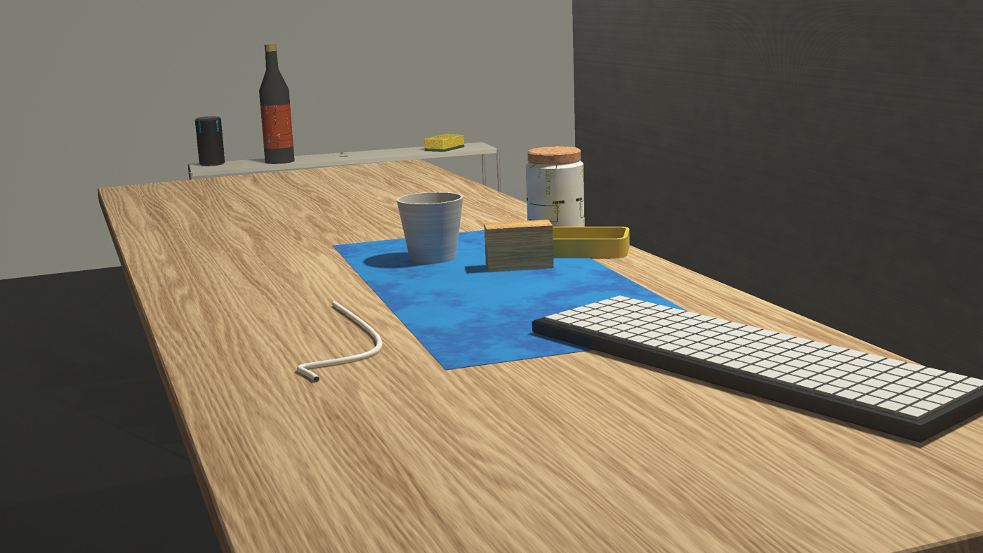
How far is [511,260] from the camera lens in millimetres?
1488

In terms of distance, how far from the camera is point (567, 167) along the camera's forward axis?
161.5cm

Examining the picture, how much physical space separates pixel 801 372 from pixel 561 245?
56.4 cm

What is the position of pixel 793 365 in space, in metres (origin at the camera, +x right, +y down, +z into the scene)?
(0.263, 0.078, 1.040)

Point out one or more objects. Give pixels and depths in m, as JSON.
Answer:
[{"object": "jar", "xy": [555, 186], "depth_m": 1.617}]

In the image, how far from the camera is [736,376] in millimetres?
1030

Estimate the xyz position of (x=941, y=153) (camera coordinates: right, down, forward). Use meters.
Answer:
(0.581, -0.159, 1.541)

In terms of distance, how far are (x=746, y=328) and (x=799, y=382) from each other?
0.535 feet

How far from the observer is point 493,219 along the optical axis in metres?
1.817

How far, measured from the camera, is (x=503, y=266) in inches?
58.61

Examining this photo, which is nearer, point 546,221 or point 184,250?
point 546,221

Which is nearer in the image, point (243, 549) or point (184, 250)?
point (243, 549)

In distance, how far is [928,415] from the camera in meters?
0.922

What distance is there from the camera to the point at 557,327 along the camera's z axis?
1195 mm

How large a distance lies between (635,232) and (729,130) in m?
0.419

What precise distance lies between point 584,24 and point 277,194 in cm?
78.5

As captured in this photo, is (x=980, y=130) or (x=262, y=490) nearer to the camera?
(x=262, y=490)

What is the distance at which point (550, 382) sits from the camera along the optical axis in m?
1.074
